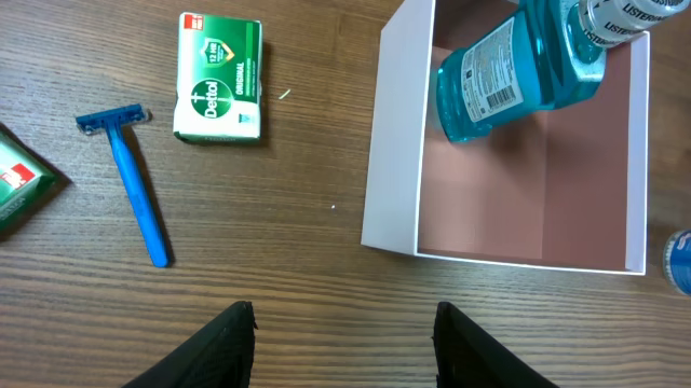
Relative to the claw's center line in the wrist camera, how far up or down is the teal bottle?
a: 5 cm up
b: 5 cm down
a: 5 cm up
Q: lateral offset of the teal bottle from the end effector's fingertips.
a: 12 cm to the left
b: 12 cm to the right
b: 12 cm to the right
how far should the hand go to the side and up or down to be in front of the blue razor
a: 16 cm to the right / 1 cm up
b: 16 cm to the left / 1 cm up
b: 16 cm to the left / 1 cm up
How far should the end effector advance along its axis to be level with the blue razor?
a: 28 cm
b: 16 cm
c: 9 cm
d: 5 cm
b: 16 cm
if the hand moves 12 cm straight ahead, does it still fall short of the teal bottle
a: Yes
b: No
a: Yes
